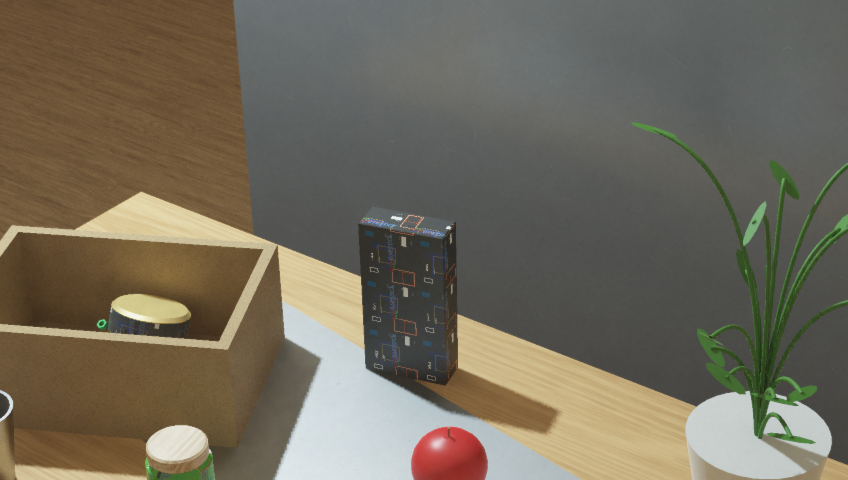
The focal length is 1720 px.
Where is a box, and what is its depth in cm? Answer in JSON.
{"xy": [409, 294], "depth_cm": 177.0}
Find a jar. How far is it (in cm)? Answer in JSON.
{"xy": [179, 455], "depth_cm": 155.0}
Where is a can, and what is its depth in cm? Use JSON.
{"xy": [149, 316], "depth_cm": 179.9}
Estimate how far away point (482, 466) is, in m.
1.62
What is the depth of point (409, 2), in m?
2.06
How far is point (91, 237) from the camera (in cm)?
185.9
